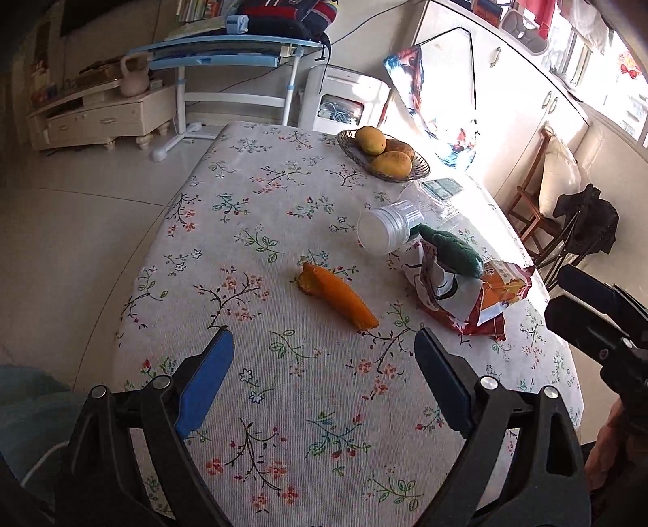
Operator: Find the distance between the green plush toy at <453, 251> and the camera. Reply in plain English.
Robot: Its depth is about 17 cm.
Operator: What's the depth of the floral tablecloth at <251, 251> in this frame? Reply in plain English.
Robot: 20 cm, roughly.
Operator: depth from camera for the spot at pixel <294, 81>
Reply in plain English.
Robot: Looks like 92 cm.
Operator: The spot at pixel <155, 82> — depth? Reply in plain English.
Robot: About 82 cm from the camera.
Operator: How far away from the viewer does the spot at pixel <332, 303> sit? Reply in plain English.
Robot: The spot at pixel <332, 303> sits about 18 cm away.
